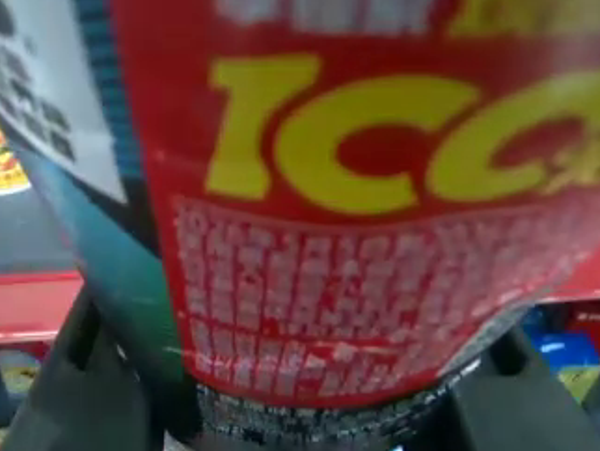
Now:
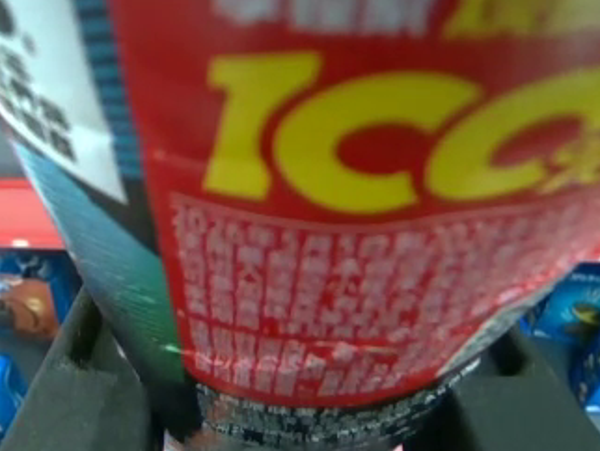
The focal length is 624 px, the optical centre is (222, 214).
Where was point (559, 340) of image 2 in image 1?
hidden
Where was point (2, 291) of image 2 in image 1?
out of view
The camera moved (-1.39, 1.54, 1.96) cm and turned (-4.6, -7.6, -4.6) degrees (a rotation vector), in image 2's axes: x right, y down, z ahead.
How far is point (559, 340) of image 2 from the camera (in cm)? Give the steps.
Match in image 1: hidden, so can't triangulate
Depth by eye: about 68.1 cm
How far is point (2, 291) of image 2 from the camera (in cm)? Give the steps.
Match in image 1: out of view, so can't triangulate
Depth by eye: about 66.1 cm
